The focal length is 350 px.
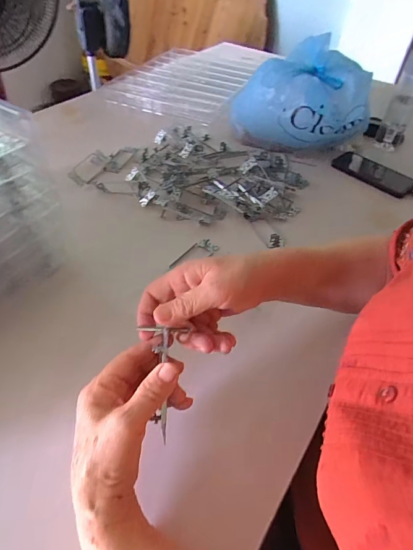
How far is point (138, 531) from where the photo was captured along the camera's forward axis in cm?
27.1

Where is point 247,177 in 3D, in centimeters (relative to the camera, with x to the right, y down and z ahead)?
(8.1, -19.2, 68.6)

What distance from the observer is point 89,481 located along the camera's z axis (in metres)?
0.268

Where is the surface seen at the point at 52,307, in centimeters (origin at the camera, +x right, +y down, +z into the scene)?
(-21.7, 4.6, 49.3)

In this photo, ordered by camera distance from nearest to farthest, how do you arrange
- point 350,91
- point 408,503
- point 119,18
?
point 408,503 < point 350,91 < point 119,18

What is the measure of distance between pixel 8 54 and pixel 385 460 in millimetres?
1251

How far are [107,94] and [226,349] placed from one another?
2.852 ft

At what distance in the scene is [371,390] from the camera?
0.284 metres

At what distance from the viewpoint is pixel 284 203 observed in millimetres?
651

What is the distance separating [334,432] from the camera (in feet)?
0.929

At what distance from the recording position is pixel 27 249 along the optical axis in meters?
0.444

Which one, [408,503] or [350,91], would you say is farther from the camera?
[350,91]

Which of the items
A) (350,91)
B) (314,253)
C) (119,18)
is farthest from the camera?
(119,18)

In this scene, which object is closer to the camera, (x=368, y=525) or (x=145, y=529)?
(x=368, y=525)

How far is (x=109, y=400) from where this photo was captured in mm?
302

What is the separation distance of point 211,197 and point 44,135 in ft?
1.197

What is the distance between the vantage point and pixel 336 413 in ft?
0.962

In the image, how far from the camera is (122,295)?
0.538 metres

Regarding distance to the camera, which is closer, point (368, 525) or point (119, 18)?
point (368, 525)

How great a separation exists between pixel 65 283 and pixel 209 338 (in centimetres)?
26.4

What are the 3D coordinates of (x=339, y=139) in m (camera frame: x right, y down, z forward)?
(0.306, -0.312, 0.807)

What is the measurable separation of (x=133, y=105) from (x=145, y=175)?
1.156 feet

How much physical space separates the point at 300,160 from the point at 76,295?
57.1 centimetres
